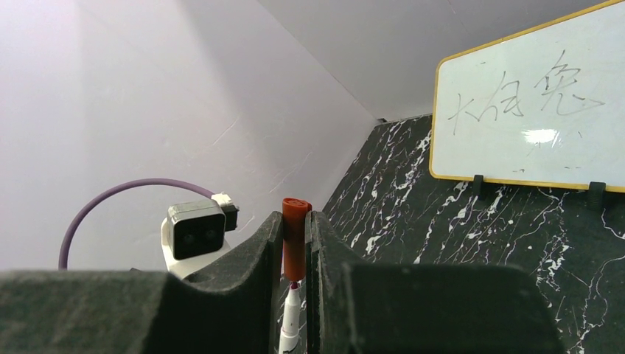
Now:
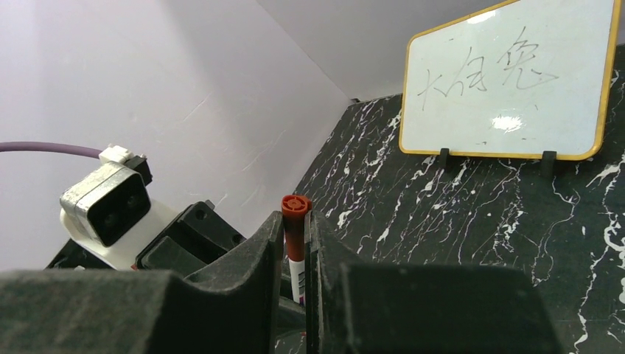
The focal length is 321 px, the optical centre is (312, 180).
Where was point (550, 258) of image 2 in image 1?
[604, 301]
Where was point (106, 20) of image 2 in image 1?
[143, 51]
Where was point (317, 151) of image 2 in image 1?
[343, 172]
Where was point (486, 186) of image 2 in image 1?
[525, 217]
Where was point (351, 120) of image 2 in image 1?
[378, 141]
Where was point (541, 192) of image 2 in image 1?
[588, 225]
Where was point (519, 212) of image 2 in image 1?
[565, 247]
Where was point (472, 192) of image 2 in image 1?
[510, 222]
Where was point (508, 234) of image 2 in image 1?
[553, 271]
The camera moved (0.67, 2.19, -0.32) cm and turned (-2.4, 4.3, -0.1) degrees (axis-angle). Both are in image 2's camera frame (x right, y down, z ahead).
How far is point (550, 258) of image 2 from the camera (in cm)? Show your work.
Same point in image 1: (604, 301)
Lens distortion: small
With the camera's turn undone = (604, 301) rotated by (2.4, -4.3, 0.1) degrees = (559, 280)
Disparity in y = 280 - 258 = 22 px
Pixels from centre = 280 - 180 = 100 px
Depth = (focal length * move down - pixels from centre * move ahead) / disparity = (321 * 2.19 - 100 * (-0.32)) / 22 = (702.99 - (-32)) / 22 = 734.99 / 22 = 33.4 cm
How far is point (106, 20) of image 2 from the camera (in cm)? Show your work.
Same point in image 1: (143, 51)
Lens distortion: small
With the camera's turn undone = (143, 51) rotated by (2.4, -4.3, 0.1) degrees = (108, 29)
Disparity in y = 29 - 20 = 9 px, too small to triangulate
Estimated depth: about 66.6 cm
